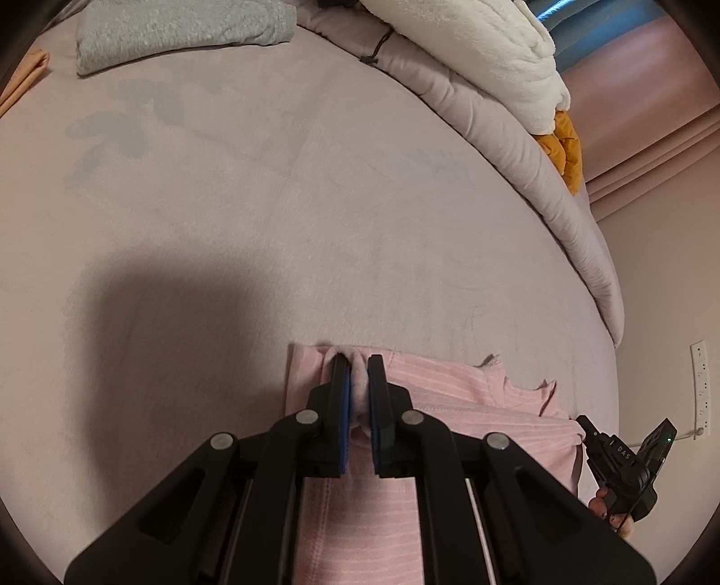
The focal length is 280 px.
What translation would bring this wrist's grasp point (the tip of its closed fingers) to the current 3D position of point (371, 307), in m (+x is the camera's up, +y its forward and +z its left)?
(0.028, 0.008, -0.005)

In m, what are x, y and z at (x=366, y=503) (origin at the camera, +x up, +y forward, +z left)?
(-0.093, 0.096, -0.002)

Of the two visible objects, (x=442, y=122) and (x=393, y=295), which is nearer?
(x=393, y=295)

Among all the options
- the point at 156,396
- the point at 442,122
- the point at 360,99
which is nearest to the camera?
the point at 156,396

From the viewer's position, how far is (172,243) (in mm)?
94

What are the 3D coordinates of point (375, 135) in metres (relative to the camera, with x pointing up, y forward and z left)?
(0.128, 0.198, -0.011)

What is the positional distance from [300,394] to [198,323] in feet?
0.162

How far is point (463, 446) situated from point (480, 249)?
0.191 meters

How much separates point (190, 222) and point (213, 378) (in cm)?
6.7

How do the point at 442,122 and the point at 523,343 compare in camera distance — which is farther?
the point at 442,122

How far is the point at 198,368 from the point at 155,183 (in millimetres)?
87

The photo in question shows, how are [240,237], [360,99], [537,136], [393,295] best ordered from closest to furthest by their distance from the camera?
[240,237]
[393,295]
[360,99]
[537,136]

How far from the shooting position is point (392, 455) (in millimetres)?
65

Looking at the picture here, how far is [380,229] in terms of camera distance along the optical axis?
0.161m

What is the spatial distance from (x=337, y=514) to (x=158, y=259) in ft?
0.419

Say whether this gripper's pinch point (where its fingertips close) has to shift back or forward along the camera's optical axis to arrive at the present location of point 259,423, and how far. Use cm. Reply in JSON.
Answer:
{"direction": "back", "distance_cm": 3.9}

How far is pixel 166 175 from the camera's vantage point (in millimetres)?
98

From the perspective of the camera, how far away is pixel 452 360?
157 millimetres

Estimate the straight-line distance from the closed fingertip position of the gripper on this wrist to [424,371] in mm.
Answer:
35

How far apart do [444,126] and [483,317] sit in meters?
0.256

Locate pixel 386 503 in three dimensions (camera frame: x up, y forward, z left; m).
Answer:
(-0.098, 0.100, -0.012)

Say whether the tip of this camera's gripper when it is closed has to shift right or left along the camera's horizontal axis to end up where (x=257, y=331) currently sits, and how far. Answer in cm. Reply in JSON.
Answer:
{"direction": "left", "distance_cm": 4.1}

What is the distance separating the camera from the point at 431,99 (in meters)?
0.287

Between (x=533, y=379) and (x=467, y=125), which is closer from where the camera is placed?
(x=533, y=379)

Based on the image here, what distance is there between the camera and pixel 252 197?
4.78 inches

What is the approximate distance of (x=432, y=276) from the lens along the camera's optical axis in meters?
0.174

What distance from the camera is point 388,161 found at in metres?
0.193
